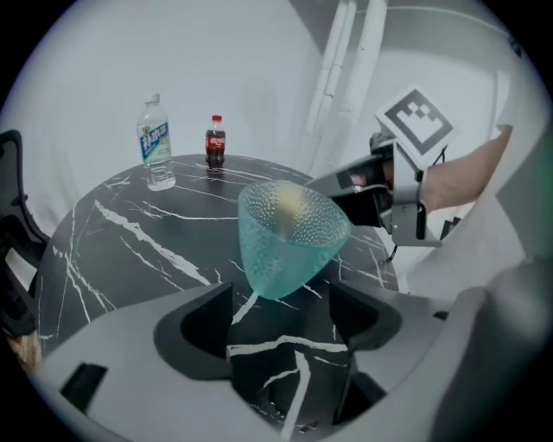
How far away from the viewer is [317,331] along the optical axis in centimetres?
10.3

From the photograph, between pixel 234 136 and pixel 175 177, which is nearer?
pixel 175 177

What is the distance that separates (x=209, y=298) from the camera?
69 mm

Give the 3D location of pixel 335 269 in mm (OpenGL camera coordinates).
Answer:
(83, -72, -172)

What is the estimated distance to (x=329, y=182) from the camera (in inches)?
5.73

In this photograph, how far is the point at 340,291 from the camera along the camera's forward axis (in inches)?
3.28

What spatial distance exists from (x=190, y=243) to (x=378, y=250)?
33.7cm

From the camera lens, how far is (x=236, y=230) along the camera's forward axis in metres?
0.191

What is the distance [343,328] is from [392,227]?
4.41 inches

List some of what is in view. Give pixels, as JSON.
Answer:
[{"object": "cup", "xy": [289, 232]}]

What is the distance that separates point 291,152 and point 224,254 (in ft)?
3.027

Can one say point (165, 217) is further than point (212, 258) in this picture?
Yes

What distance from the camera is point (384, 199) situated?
125 mm

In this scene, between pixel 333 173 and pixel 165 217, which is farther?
pixel 165 217

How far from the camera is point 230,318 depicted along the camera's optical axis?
0.089 metres

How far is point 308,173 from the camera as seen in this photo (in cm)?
65.0

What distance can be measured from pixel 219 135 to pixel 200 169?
4.59 inches

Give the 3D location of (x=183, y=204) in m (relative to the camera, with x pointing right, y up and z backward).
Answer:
(-0.174, 0.030, -0.209)
